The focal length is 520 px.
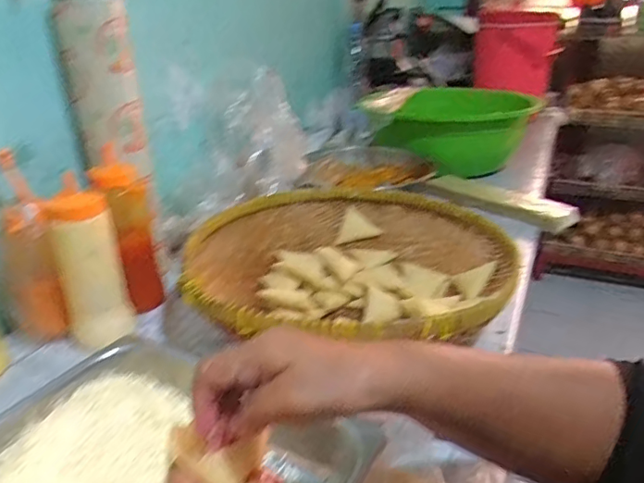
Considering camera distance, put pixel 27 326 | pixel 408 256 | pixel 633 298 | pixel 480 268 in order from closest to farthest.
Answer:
1. pixel 27 326
2. pixel 480 268
3. pixel 408 256
4. pixel 633 298

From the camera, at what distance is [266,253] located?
0.858 m

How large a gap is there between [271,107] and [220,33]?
486mm

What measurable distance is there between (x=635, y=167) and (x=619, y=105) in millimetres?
282

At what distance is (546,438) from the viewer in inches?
13.28

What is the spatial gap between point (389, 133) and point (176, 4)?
58.9 cm

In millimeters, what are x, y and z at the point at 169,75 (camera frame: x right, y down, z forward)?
(-283, -309, 969)

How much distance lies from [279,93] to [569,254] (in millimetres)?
1731

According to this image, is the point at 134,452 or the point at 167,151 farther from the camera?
the point at 167,151

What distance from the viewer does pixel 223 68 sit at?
4.453 ft

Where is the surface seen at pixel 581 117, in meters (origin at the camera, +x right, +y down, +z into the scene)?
(0.980, -0.467, 1.967)

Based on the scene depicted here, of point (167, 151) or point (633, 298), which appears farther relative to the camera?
point (633, 298)

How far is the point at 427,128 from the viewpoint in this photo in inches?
47.22

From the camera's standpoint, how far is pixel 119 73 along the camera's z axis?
2.362 feet

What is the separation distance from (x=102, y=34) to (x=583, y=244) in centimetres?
205.4

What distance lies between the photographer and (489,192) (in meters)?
1.061

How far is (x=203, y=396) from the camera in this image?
309 mm

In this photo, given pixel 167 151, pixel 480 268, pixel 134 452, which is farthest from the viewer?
pixel 167 151

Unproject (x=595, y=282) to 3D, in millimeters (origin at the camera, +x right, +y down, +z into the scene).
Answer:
(1168, 176, 2225)

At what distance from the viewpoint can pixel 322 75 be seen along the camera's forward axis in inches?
56.52

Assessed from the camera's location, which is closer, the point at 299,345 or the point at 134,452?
the point at 299,345

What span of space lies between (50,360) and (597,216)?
2.075 m

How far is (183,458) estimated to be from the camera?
0.333 m
